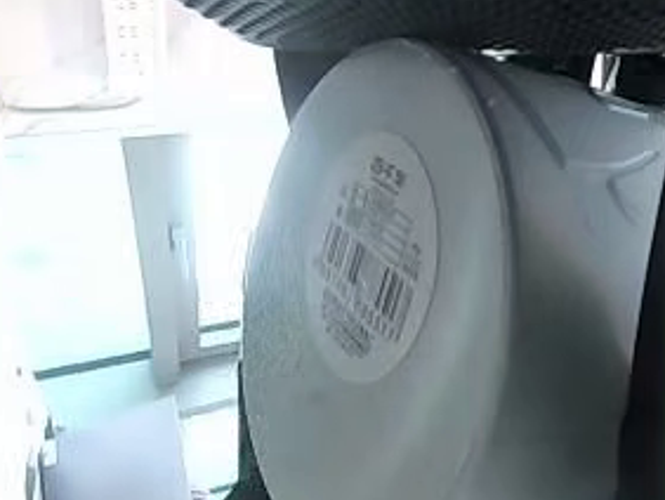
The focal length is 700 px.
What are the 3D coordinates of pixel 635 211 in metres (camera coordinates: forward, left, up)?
(0.070, -0.032, 0.004)

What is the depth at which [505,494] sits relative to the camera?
66 mm

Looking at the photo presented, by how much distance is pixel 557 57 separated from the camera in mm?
84

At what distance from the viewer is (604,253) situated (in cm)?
6.7

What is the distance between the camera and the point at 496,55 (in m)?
0.082

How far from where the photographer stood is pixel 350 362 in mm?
84

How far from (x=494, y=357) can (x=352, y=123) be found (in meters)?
0.037

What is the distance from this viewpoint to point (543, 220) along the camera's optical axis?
0.216 ft

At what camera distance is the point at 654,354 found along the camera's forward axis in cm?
5.7

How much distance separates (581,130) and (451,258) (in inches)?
0.78

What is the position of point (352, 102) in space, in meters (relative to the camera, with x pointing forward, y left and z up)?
(0.088, -0.003, 0.018)

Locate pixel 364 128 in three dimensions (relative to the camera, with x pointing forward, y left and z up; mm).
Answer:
(85, -4, 15)

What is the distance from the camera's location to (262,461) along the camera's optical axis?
0.098 m

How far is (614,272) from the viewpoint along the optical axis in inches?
2.65
